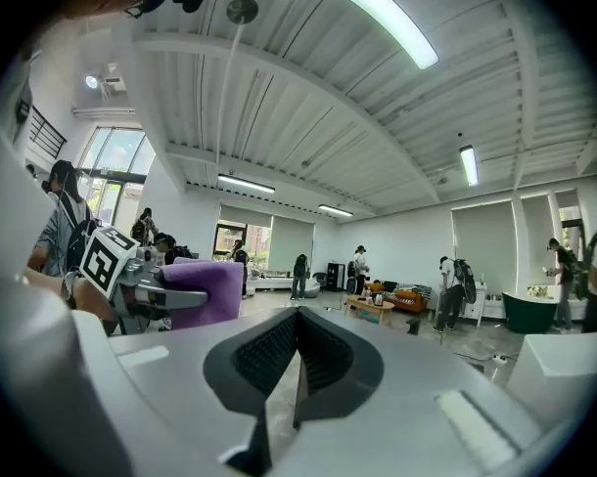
Q: How distant is the spot at pixel [207, 225] from the cloth at [223, 298]? Measure in metres. Just the number.
A: 4.61
Q: What distance separates the spot at pixel [238, 179] from the camera? Measure in metres. Just the number.
A: 2.66
Q: In terms of distance to the camera, which is greater: the cloth at [223, 298] or the spot at pixel [173, 226]?
A: spot at pixel [173, 226]
Q: What depth would a depth sensor at the camera report for the spot at pixel [306, 149]? Measure in metres. Just the number.
A: 2.15
Q: What's the depth of the spot at pixel [207, 225] in this frame? Measure in metres. Just the number.
A: 4.00
Q: Determine whether the spot at pixel [229, 234] is positioned farther from the camera than the spot at pixel [390, 202]. Yes or no?
A: Yes.
Q: What distance separates the spot at pixel [386, 247] from the camera? Measure in metres. Just the number.
A: 4.19
Q: Please compute the straight-line distance between the spot at pixel [390, 202] and the spot at pixel [229, 234]. Measure in metres. Just the number.
A: 4.93
